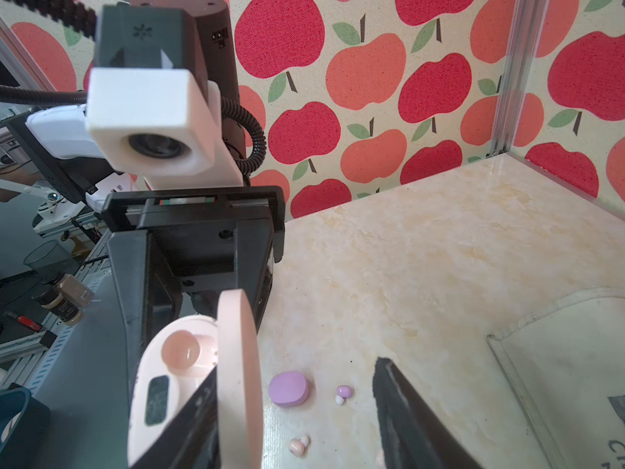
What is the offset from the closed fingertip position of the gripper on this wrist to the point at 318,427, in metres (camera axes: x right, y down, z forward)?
(0.012, 0.204, 0.280)

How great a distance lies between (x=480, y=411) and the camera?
0.353 meters

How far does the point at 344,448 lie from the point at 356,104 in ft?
2.055

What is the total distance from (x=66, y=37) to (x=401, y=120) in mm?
744

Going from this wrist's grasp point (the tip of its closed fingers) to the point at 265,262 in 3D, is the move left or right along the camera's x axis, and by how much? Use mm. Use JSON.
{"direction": "left", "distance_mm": 20}

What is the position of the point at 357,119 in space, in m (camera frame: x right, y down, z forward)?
(0.112, -0.270, 0.655)

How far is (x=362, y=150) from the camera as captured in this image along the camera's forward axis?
2.322 feet

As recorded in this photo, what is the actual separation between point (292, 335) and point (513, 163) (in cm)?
67.0

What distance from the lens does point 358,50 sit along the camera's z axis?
1.857 ft

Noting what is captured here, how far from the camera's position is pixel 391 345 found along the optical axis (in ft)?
1.426

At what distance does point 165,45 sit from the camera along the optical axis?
0.226 ft

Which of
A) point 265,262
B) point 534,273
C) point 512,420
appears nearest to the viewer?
point 265,262

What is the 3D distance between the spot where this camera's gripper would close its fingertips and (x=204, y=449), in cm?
3.6

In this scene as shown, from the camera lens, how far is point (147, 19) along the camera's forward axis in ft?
0.228

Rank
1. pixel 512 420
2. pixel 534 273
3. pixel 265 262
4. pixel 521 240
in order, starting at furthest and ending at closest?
pixel 521 240 > pixel 534 273 > pixel 512 420 > pixel 265 262

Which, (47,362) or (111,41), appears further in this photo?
(47,362)

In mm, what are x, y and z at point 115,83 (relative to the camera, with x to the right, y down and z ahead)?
(-53, -38, 66)

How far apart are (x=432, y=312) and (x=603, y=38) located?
1.816 feet

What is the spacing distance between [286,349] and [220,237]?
379 mm

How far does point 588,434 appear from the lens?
0.276 metres

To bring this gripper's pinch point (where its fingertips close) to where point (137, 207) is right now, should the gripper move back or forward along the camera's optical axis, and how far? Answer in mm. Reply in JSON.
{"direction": "forward", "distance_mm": 45}

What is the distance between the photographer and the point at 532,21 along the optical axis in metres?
0.573

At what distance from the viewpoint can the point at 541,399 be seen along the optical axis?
328 mm

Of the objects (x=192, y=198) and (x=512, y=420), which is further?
(x=512, y=420)

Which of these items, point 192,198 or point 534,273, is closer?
point 192,198

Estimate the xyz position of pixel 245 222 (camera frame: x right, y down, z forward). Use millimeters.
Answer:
(-35, -6, 135)

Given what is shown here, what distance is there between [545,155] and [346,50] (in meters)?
0.537
